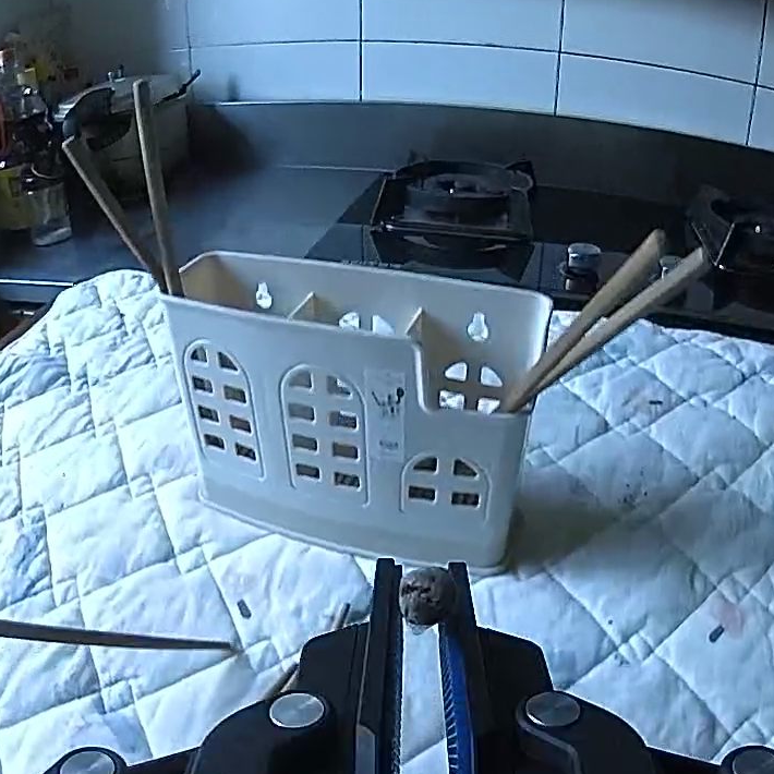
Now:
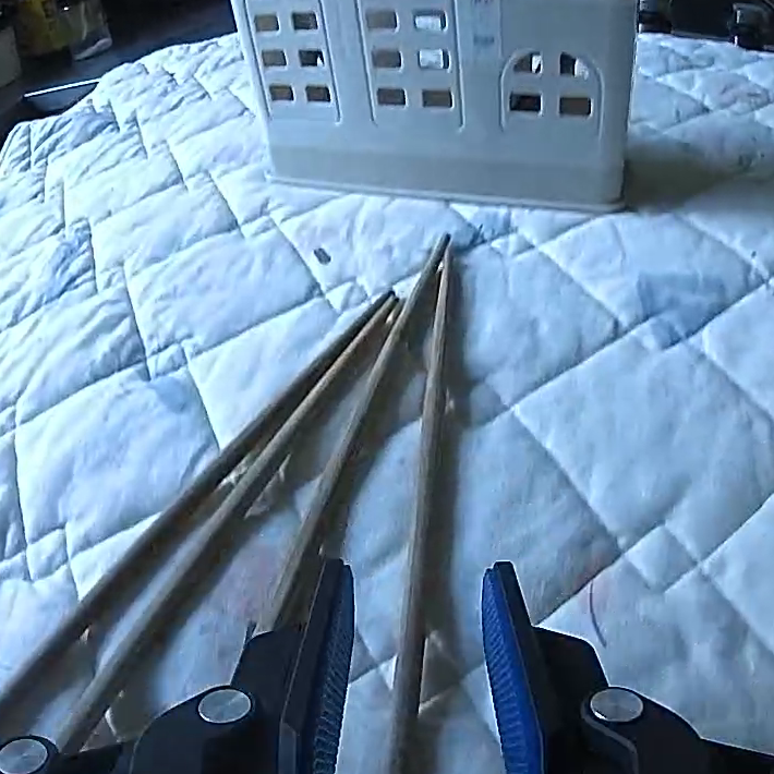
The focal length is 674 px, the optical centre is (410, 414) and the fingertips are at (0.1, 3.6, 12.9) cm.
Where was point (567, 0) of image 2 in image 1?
[465, 420]
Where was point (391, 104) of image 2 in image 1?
[308, 475]
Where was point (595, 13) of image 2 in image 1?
[490, 432]
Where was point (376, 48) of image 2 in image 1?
[296, 433]
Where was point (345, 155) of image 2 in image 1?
[267, 503]
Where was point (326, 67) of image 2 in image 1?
[252, 435]
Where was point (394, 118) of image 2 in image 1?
[309, 487]
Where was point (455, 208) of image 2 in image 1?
[358, 564]
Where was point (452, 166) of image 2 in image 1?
[358, 529]
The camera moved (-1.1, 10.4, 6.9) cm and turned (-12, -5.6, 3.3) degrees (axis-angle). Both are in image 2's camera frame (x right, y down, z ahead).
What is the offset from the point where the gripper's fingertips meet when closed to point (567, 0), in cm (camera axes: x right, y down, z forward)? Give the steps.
Same point in image 1: (465, 420)
Lens distortion: too large to triangulate
Depth by eye: about 23.0 cm
Right of the camera: about 6.4 cm
Down from the camera: about -16.8 cm
Offset = (right, down, depth) - fingertips = (6.4, -16.8, 23.0) - (0.1, 3.6, 12.9) = (6.3, -20.4, 10.1) cm
If I closed now, would that point be between the fingertips? no
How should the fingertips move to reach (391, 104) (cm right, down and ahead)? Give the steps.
Same point in image 1: (308, 475)
Lens distortion: too large to triangulate
Depth by eye: about 28.9 cm
Right of the camera: about -0.9 cm
Down from the camera: about -14.4 cm
Offset = (right, down, depth) - fingertips = (-0.9, -14.4, 28.9) - (0.1, 3.6, 12.9) = (-1.0, -18.0, 16.0) cm
If I closed now, would that point be between the fingertips? no
